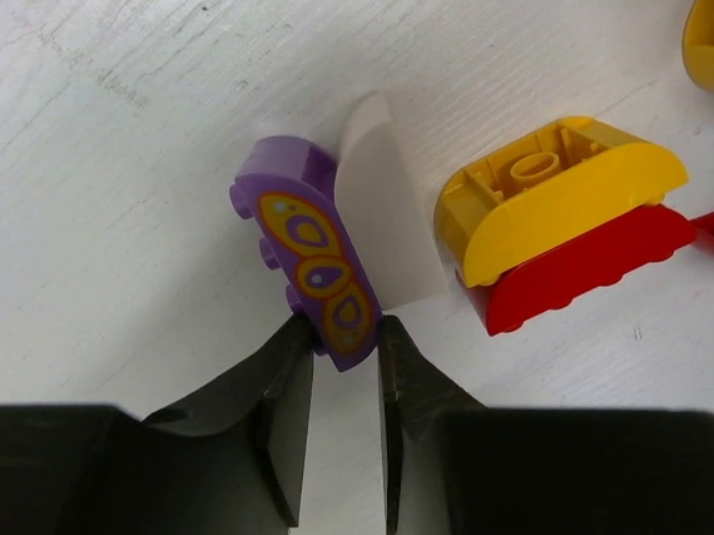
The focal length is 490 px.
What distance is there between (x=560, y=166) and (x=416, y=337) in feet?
0.255

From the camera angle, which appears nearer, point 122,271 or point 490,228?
point 490,228

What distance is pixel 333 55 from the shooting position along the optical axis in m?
0.131

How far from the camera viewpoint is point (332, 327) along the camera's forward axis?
5.35 inches

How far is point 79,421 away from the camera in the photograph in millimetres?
40

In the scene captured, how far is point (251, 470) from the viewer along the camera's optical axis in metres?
0.084

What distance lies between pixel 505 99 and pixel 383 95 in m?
0.037

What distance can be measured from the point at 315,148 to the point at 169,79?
0.042 m

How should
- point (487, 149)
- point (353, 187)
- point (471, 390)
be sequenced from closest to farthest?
point (353, 187)
point (487, 149)
point (471, 390)

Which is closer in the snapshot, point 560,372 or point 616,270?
point 616,270

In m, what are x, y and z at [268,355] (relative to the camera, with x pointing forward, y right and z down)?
(0.109, -0.020, 0.019)

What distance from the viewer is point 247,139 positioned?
139 millimetres

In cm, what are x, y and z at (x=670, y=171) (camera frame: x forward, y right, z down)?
(12.3, 8.0, -2.5)

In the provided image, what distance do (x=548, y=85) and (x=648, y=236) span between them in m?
0.051

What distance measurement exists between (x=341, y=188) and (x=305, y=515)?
0.534 feet

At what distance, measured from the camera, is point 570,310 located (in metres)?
0.179

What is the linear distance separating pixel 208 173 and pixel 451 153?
0.072 metres

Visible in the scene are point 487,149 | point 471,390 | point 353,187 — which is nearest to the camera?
point 353,187

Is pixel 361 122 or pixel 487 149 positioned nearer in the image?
pixel 361 122

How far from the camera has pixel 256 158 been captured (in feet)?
0.414

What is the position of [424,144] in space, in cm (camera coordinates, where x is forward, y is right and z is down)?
(14.5, 2.0, -3.6)

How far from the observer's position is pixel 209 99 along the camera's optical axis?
0.133 m

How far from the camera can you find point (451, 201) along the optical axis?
0.475ft
